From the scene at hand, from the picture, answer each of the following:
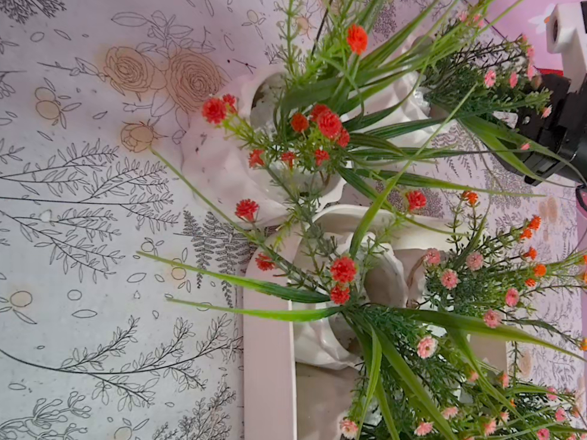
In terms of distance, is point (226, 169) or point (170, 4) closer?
point (226, 169)

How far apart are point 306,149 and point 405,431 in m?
0.14

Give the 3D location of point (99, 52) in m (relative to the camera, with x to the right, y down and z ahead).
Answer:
(-0.110, -0.092, 0.275)

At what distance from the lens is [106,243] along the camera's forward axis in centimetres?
26.3

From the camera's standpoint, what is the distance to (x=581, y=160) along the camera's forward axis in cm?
25.3

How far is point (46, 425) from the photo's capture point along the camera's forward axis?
23.6 centimetres

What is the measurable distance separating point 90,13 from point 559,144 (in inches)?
12.19

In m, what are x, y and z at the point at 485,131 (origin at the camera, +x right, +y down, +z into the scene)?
(0.150, -0.065, 0.291)

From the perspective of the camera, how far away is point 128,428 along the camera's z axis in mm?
254

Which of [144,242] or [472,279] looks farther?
[144,242]

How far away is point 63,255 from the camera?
251 mm

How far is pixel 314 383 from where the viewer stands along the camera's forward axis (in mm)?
258

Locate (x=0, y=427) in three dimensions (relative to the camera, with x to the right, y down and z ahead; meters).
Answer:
(-0.140, 0.097, 0.228)

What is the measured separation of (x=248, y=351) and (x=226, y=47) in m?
0.21

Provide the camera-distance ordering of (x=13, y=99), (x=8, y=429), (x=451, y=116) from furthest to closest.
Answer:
(x=451, y=116) > (x=13, y=99) > (x=8, y=429)

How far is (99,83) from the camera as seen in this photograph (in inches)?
10.74

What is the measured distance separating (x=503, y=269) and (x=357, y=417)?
0.14 meters

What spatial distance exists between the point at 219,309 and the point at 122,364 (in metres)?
0.06

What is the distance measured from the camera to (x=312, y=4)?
37.1 centimetres

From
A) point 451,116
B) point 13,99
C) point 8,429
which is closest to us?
point 8,429

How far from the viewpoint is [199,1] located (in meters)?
0.31

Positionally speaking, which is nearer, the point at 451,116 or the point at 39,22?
the point at 39,22

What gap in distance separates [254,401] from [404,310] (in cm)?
11.2
